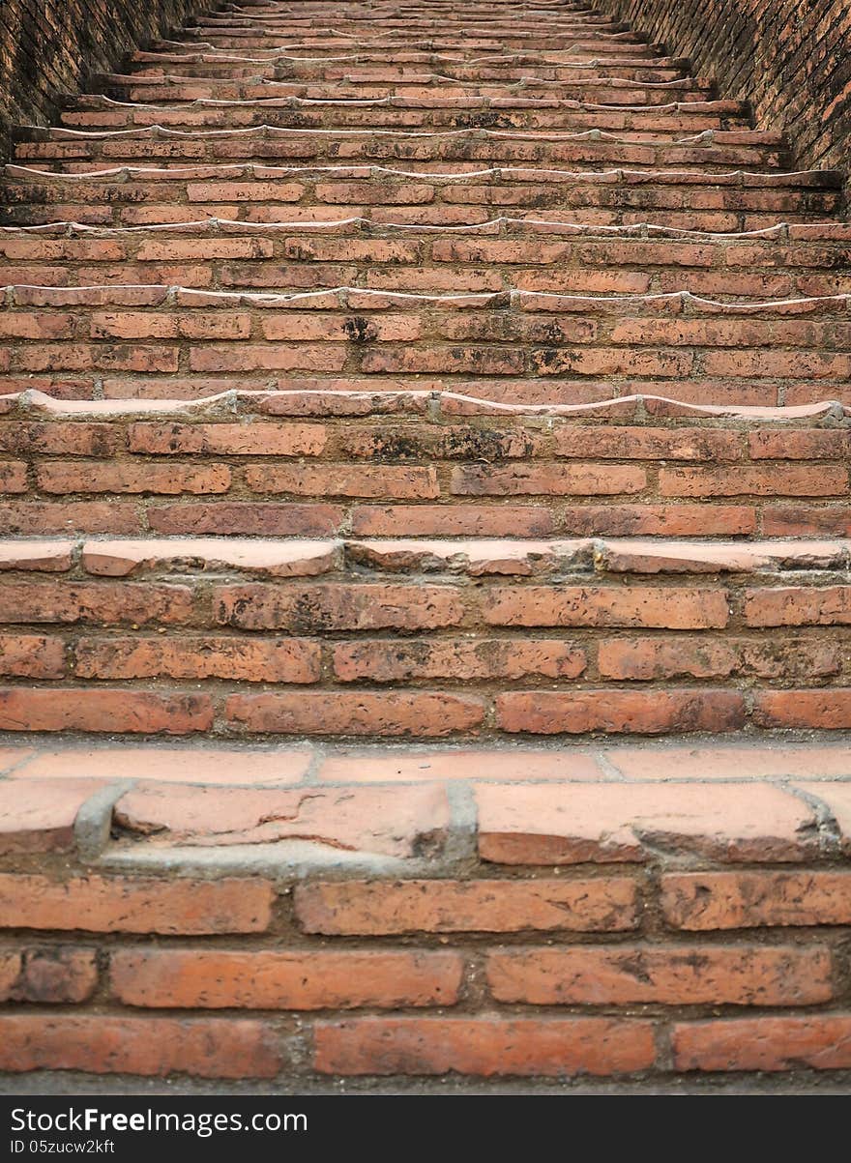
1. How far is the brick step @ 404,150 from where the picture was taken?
Around 259.6 cm
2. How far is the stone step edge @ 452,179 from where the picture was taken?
Around 246.9 cm
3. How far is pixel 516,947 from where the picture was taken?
Around 125.6 cm
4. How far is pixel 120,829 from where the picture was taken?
Around 127.6 cm
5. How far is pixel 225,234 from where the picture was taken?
Around 225.1 cm
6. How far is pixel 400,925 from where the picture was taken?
Around 124.9 cm
